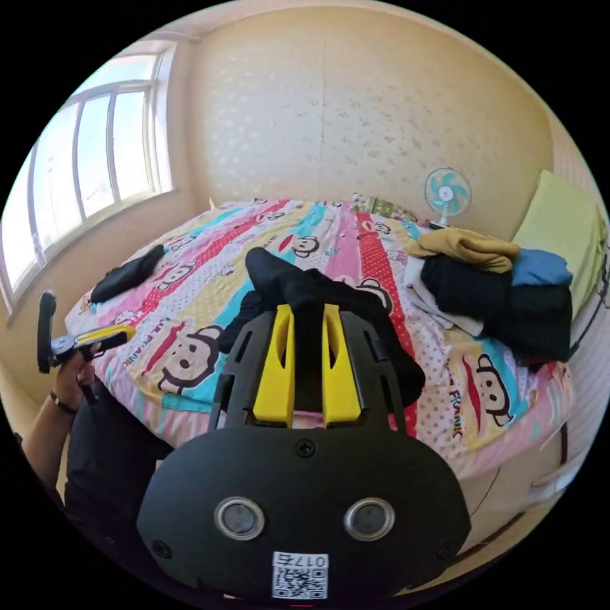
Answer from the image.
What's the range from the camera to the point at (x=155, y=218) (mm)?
The depth is 1100 mm.
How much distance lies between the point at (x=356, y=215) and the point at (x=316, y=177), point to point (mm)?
Close to 551 mm.
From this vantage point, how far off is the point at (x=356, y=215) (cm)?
Roughly 109.5 cm.
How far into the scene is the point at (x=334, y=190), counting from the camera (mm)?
Looks like 1283 mm.
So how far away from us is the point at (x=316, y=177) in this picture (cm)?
Its depth is about 124.3 cm.
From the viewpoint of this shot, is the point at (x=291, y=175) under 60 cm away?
No
